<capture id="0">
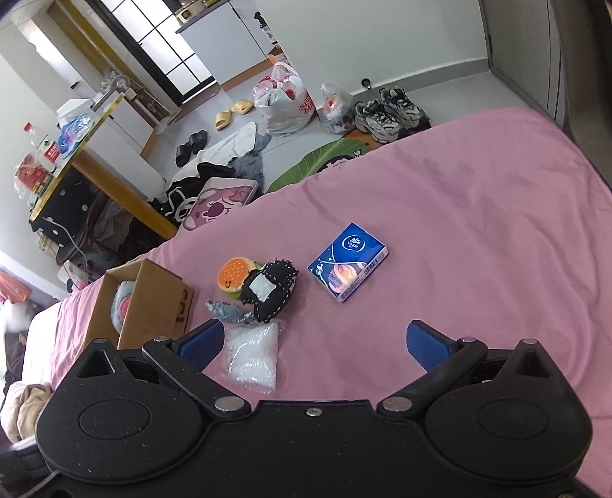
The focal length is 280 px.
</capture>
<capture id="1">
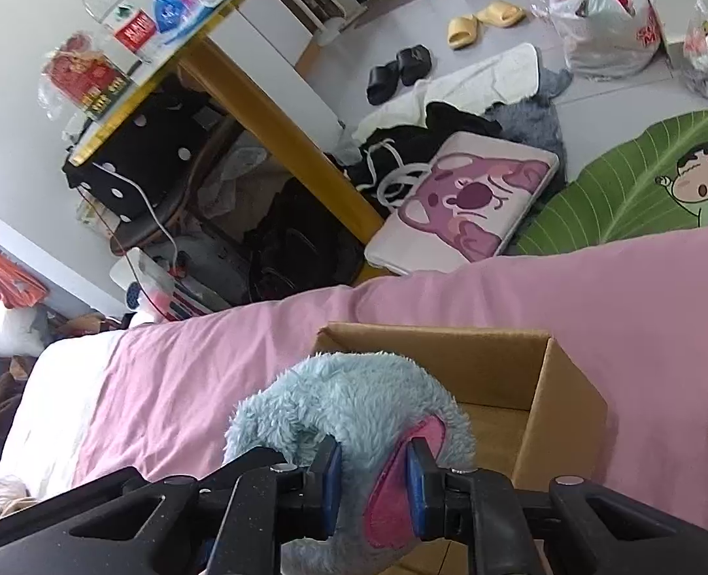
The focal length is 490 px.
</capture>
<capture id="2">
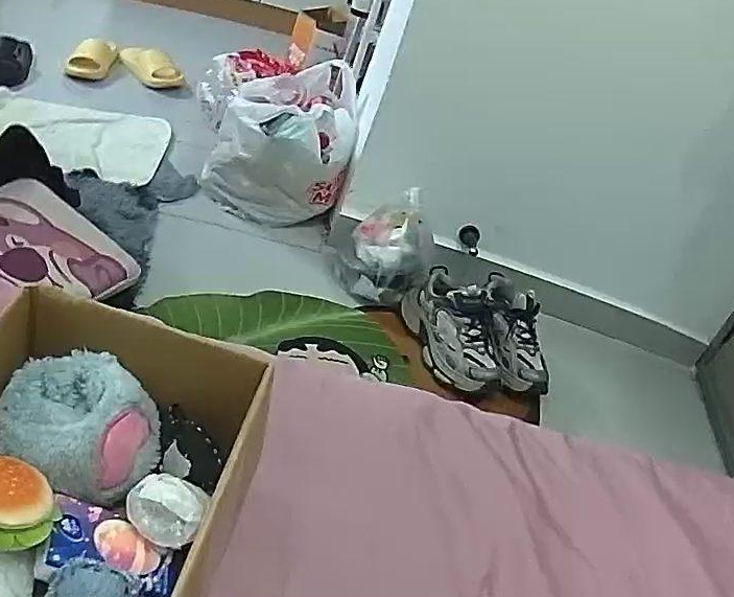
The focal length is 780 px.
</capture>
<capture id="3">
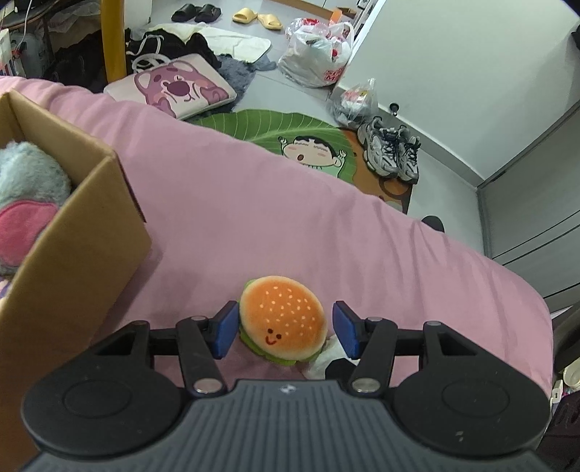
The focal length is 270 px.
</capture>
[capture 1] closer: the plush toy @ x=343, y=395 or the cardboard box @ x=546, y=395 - the plush toy
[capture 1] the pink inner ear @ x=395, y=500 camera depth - 0.124 m
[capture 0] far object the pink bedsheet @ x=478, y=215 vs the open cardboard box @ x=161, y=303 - the open cardboard box
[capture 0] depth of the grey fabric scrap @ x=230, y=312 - 0.285 m
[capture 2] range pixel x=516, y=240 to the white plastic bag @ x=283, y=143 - 0.506 m
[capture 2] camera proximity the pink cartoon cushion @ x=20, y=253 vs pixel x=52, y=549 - pixel x=52, y=549
